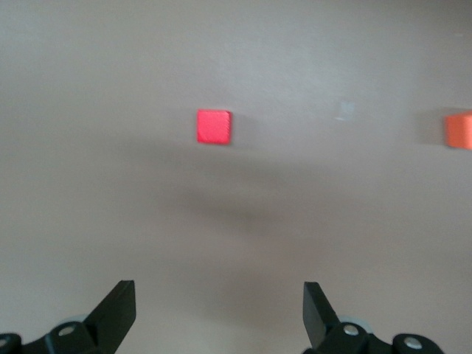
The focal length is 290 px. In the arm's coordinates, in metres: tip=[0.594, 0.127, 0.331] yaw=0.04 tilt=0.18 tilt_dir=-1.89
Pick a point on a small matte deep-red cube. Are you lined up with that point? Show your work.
Small matte deep-red cube: pixel (214, 122)
Spot straight below the gripper: (244, 166)
Gap right in the image: about -0.042 m
Gap up in the image: about 0.078 m
Image right, in the arm's axes = (cos(yaw), sin(yaw)) = (cos(0.04), sin(0.04)) = (0.999, 0.040)
Image up, in the arm's axes = (-sin(yaw), cos(yaw)) = (-0.040, 0.999)
Move = gap right * image right + gap up * image up = -0.042 * (0.999, 0.040) + 0.078 * (-0.040, 0.999) = (-0.045, 0.076) m
Target = tip + move = (0.594, 0.127) + (-0.045, 0.076) = (0.549, 0.203) m
Distance to move = sqrt((-0.045)^2 + 0.076^2) = 0.088 m
Lined up (within 0.02 m)? 0.088 >= 0.02, so no
